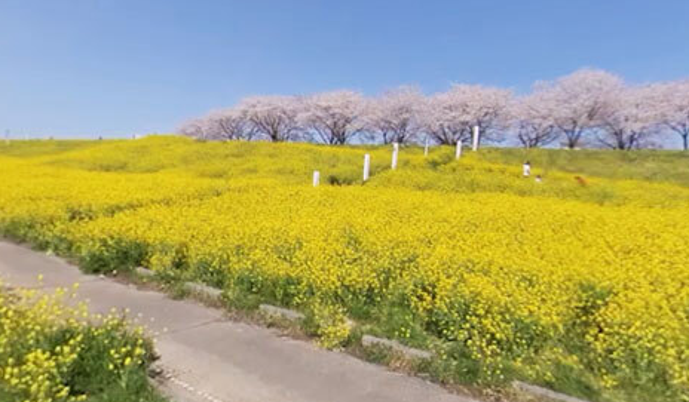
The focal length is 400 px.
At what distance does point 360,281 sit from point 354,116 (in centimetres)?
5186

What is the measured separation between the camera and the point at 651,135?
4461 cm

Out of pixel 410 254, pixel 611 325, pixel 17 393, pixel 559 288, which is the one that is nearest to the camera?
pixel 17 393

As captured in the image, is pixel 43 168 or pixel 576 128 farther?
pixel 576 128

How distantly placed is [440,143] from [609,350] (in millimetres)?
50747

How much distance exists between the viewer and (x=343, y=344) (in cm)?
409

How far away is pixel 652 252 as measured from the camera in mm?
5507

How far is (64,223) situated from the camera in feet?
28.0

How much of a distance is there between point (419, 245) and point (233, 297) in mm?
2734

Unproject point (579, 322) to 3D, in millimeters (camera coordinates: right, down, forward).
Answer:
(2341, 1208, 3907)

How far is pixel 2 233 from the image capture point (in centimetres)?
922

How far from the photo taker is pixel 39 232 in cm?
833

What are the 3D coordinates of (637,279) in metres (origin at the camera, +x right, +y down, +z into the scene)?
(3.32, 0.89, 4.43)

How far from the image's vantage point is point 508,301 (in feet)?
12.9

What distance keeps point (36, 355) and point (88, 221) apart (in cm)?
633

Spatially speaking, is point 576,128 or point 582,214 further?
point 576,128

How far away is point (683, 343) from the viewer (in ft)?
10.5

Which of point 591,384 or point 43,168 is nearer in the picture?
point 591,384

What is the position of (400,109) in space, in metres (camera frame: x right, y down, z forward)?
(7.48, -12.26, 52.91)

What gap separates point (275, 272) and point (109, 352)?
2.17 meters

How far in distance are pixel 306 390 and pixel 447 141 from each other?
50861 millimetres

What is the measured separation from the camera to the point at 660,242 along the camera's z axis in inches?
237

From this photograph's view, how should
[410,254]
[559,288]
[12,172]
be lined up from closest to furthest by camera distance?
[559,288], [410,254], [12,172]
